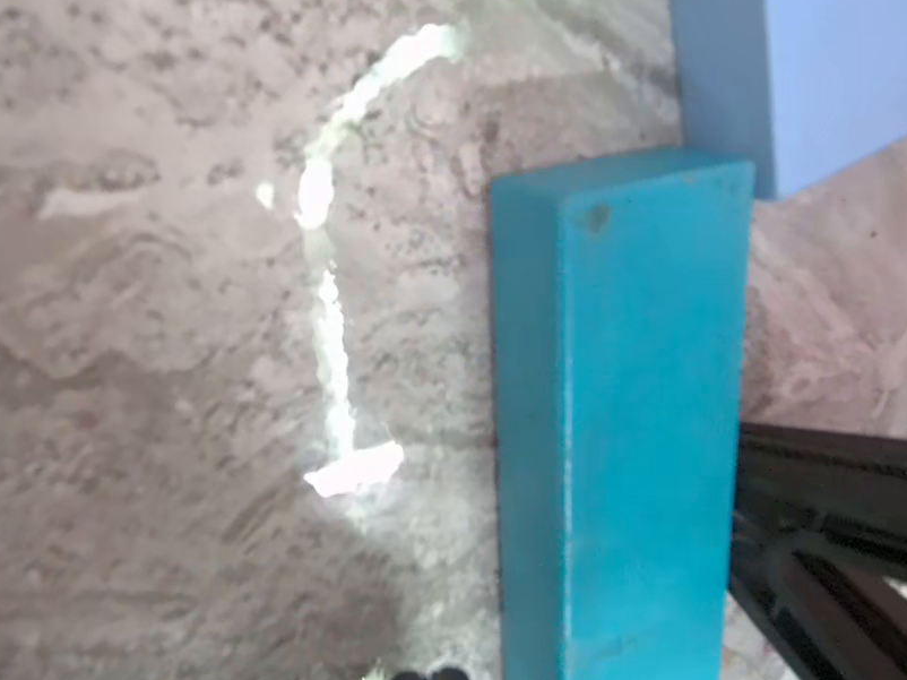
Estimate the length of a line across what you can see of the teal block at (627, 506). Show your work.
Real span ≈ 3.1 cm
Edges: (500, 508), (730, 505)
Apparent span = sqrt((730 - 500)^2 + (508 - 505)^2) = 230 px
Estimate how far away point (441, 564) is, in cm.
10.2
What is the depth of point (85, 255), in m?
0.073
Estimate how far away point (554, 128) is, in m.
0.094
